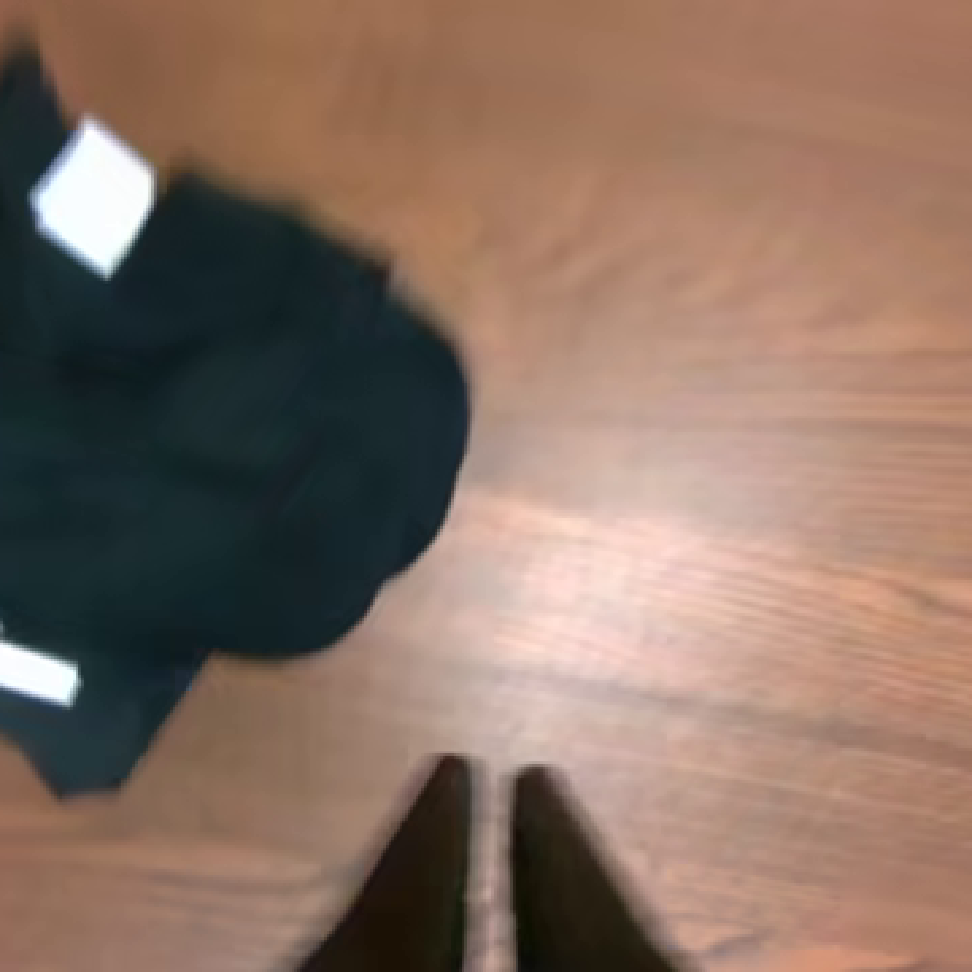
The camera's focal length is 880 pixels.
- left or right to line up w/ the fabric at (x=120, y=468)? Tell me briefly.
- Should be left.
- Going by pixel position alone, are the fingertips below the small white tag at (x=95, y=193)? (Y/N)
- Y.
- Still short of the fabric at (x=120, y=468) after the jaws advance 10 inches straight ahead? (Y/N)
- N
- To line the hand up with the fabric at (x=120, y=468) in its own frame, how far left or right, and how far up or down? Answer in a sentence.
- It's 5.2 inches left and 2.2 inches down in the gripper's frame.
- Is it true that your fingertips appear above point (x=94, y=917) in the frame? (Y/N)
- Y.
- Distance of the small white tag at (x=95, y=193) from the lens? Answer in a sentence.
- That's 11.0 inches.
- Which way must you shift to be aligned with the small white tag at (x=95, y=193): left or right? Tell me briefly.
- Hmm, left.
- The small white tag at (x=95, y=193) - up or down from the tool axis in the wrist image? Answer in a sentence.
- Move up in the image.
